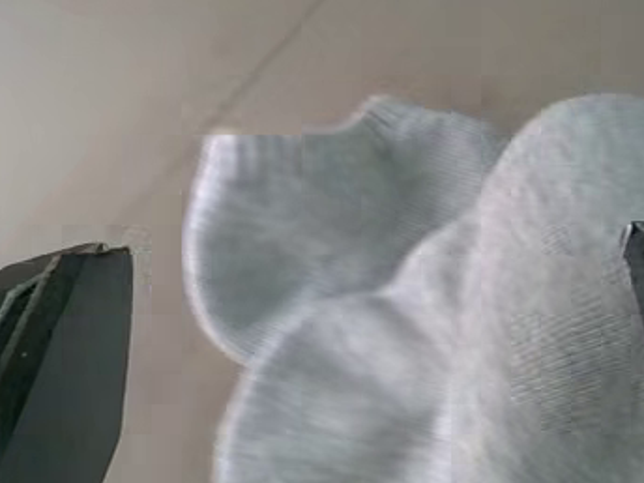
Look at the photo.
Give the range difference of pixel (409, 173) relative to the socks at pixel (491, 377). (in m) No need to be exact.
0.08
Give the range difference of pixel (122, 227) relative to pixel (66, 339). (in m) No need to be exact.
0.12
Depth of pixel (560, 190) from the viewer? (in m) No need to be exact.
0.12
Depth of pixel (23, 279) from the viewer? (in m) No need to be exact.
0.08
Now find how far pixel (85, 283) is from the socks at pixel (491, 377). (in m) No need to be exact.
0.06
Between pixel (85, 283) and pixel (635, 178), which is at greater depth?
pixel (635, 178)
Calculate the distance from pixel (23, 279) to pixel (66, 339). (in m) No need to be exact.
0.01
